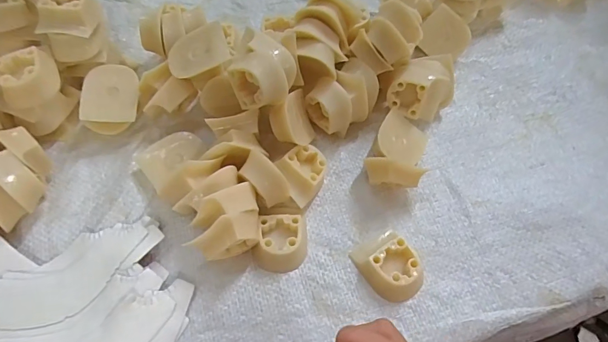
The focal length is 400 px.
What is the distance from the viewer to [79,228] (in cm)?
28.5

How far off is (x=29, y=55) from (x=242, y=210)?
18.7cm

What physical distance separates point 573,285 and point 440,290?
0.095m

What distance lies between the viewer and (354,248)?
0.287m

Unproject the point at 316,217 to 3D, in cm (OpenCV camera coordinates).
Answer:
(0.9, 3.5, 29.9)

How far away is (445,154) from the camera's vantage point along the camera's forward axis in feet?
1.084

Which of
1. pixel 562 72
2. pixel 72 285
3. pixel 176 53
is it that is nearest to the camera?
pixel 72 285

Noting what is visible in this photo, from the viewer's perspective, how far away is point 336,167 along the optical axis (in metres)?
0.320

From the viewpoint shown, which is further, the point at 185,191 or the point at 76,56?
the point at 76,56

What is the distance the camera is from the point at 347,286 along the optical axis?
0.901 ft

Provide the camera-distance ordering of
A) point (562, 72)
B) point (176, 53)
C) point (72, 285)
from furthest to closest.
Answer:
point (562, 72) > point (176, 53) > point (72, 285)

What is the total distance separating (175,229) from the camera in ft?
0.949

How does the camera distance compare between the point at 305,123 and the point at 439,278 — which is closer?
the point at 439,278

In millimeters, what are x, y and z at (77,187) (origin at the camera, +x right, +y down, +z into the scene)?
(-169, 12, 301)

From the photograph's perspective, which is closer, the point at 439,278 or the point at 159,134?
the point at 439,278

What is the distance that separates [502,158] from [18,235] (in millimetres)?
368

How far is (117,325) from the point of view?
24.6cm

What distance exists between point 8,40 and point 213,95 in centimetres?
16.5

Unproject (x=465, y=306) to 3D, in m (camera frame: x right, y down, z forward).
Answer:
(0.109, 0.091, 0.272)

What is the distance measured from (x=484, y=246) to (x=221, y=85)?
225 millimetres

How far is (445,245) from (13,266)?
294 mm

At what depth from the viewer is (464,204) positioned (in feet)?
1.009

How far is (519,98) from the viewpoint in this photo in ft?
1.176
